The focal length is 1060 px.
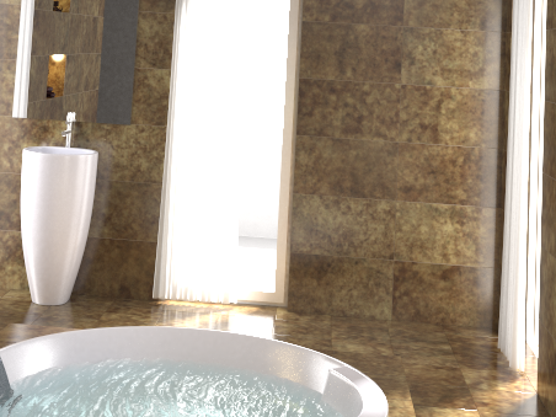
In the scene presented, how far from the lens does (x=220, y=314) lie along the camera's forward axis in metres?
6.78

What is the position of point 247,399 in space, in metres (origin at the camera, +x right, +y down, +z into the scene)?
(-0.14, 0.80, 5.06)

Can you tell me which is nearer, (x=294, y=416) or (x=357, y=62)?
(x=294, y=416)

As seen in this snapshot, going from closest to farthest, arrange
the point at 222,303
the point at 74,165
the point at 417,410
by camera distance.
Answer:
the point at 417,410 → the point at 74,165 → the point at 222,303

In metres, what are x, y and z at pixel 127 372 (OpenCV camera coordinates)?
(-0.70, 0.73, 5.28)

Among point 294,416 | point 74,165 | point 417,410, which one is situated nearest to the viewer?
point 294,416

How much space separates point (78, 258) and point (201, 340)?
1.42m

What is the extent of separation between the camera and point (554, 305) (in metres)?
5.31

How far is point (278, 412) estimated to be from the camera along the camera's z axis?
4.93 m

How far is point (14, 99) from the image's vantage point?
6.82 meters

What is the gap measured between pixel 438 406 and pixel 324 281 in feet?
5.35

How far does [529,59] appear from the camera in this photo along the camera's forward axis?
577 cm

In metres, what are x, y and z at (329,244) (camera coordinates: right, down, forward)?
(0.31, 0.20, 6.88)

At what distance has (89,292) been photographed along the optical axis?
699 centimetres

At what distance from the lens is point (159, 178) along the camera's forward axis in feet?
22.5

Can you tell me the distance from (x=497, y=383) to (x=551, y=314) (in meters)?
0.63

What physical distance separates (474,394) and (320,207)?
5.39ft

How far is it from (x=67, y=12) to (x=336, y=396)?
3072 millimetres

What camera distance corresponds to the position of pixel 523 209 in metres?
5.89

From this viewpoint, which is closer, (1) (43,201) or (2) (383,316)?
(1) (43,201)

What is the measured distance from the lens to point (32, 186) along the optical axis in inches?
255

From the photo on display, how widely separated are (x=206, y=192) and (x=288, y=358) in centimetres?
171

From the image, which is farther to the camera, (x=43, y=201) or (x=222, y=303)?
(x=222, y=303)
